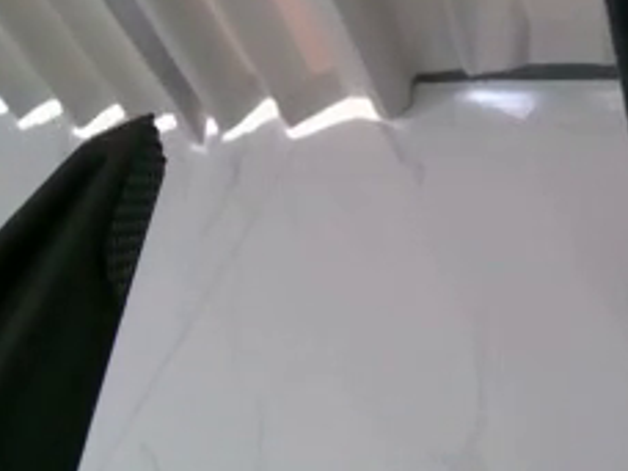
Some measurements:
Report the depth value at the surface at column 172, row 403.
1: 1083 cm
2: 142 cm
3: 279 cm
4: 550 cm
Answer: 2
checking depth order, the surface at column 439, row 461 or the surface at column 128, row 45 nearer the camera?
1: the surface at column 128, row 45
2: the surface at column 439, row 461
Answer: 2
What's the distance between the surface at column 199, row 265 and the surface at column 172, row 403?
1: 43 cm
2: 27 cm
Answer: 2
